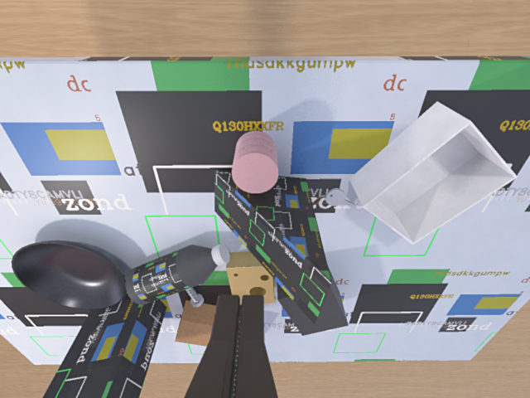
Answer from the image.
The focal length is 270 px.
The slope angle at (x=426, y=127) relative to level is 90 deg.
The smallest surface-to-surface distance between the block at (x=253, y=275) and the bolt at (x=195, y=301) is 0.06 m.
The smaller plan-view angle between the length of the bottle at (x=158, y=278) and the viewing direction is 63 deg.
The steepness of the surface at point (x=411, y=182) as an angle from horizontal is 0 deg.
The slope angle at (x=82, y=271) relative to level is 0 deg.
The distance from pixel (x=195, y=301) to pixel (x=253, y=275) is 0.15 m.
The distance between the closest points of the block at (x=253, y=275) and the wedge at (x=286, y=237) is 0.07 m.
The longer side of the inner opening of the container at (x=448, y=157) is 0.13 m.
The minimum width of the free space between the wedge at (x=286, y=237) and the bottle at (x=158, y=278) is 0.04 m.
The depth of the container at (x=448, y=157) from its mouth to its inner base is 0.06 m.
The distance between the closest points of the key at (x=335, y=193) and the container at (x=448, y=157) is 0.02 m.
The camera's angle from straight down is 36 deg.
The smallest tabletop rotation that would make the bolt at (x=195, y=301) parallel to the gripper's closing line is 77 deg.
